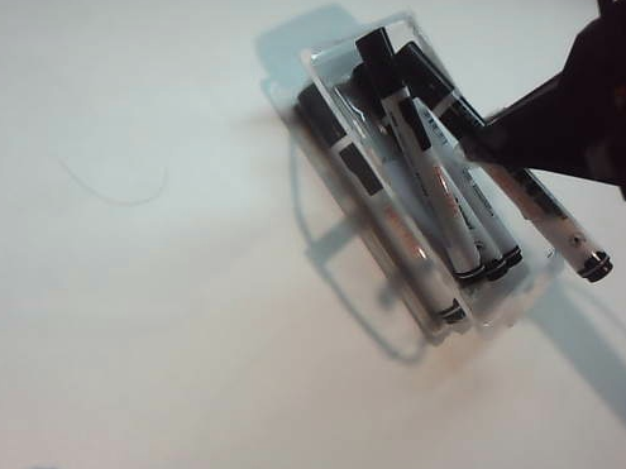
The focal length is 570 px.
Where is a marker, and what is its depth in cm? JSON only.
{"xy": [398, 229], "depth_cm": 30.2}
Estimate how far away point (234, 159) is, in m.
0.277
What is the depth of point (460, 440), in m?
0.302
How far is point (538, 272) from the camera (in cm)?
37.5
